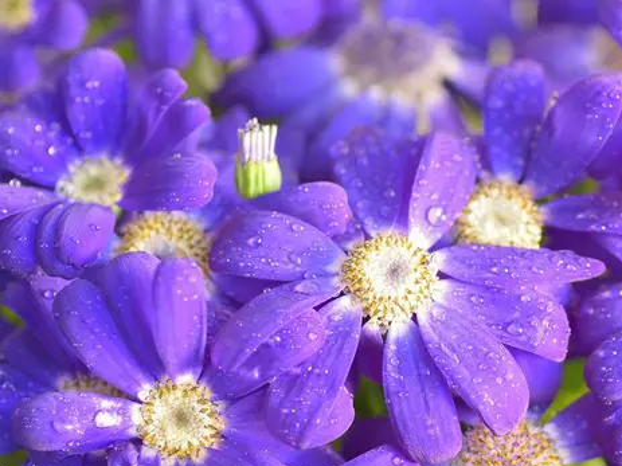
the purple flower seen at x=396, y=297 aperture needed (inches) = 2
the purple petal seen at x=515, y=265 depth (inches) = 8
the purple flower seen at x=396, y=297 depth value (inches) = 8
